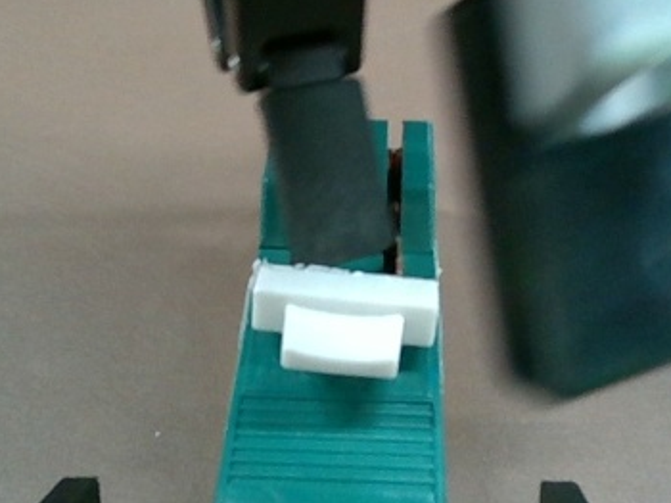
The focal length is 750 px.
Input: Give the position of the load switch in the camera frame (x right, y down, z forward), in meters.
Output: -0.007, 0.036, 0.143
Input: Tell me the coordinates of the white lever in the camera's frame of reference, where the axes are x right, y down, z forward, in meters.
Output: -0.005, 0.015, 0.144
